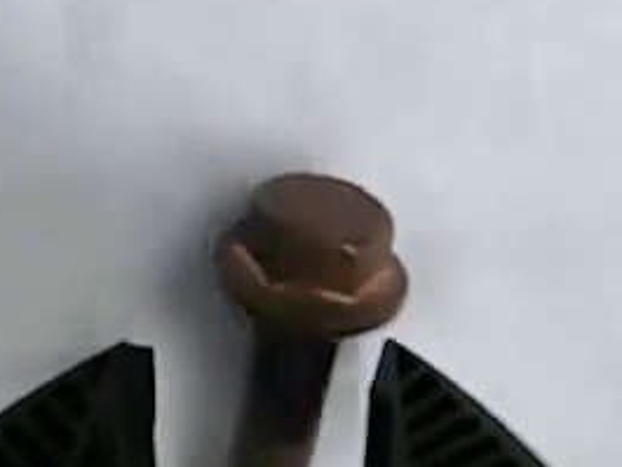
Along the viewing direction, how far away is the spot at column 501, row 266? Tell me briefly.
Answer:
Close to 5.5in.
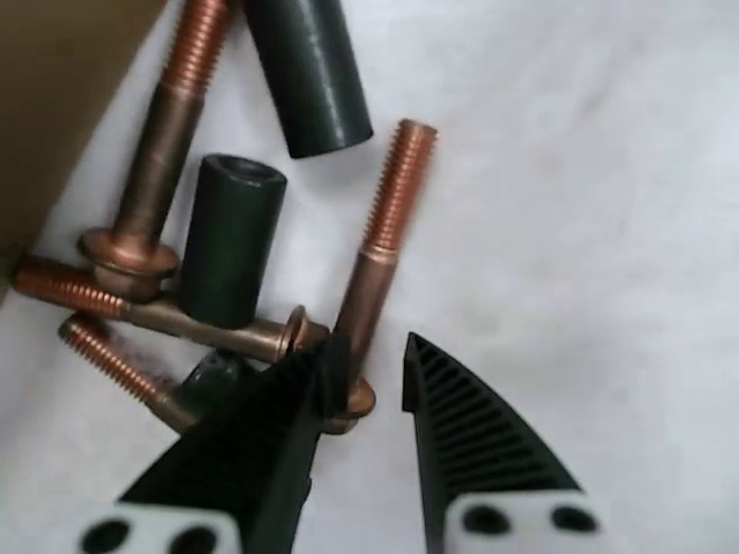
Along the viewing direction, how far away is the spot at column 453, row 309? Tell me briefly.
Answer:
Close to 5.1in.
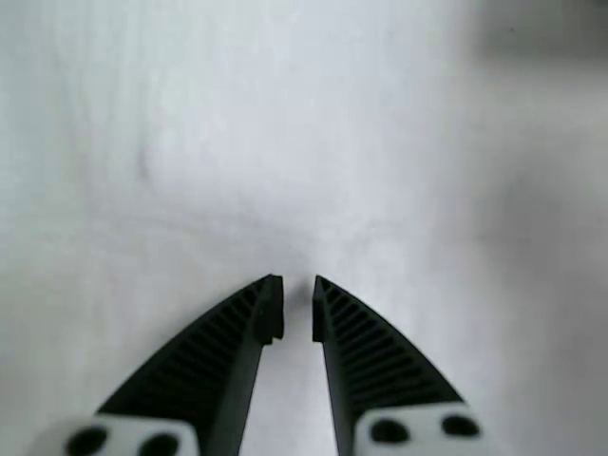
Along the viewing direction, how far away is the spot at column 57, row 205? Tell me briefly.
Answer:
Close to 5.8in.
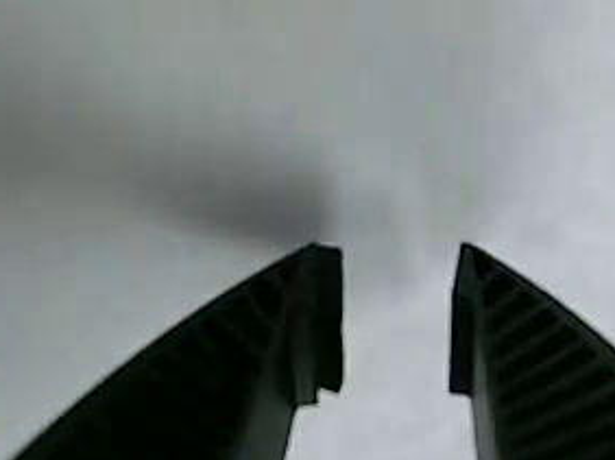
Along the viewing direction, how far away is the spot at column 552, row 151? Tell me briefly.
Answer:
Close to 5.5in.
